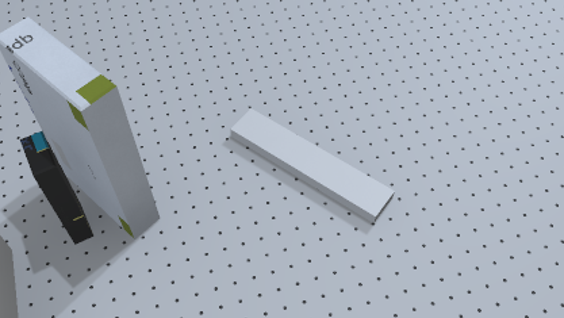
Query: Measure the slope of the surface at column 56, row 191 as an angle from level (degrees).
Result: 90°
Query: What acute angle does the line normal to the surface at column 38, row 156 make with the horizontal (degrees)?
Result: 90°
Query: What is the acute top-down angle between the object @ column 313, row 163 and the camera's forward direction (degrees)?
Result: 54°
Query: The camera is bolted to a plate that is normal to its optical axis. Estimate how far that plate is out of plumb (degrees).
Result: 55°
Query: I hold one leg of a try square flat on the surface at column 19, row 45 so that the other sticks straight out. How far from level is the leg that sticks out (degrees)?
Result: 89°
